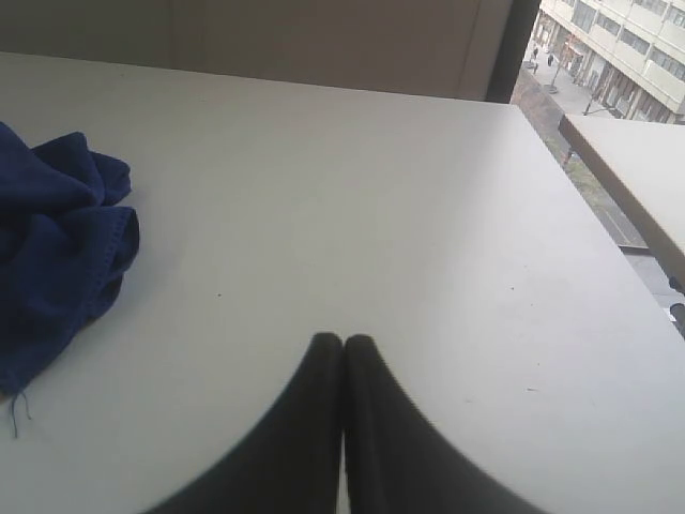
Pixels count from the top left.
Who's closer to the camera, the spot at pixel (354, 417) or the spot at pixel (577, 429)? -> The spot at pixel (354, 417)
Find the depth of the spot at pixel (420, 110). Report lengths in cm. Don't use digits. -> Sixty-nine centimetres
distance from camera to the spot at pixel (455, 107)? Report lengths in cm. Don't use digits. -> Seventy-one centimetres
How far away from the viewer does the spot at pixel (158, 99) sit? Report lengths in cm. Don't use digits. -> Sixty-two centimetres
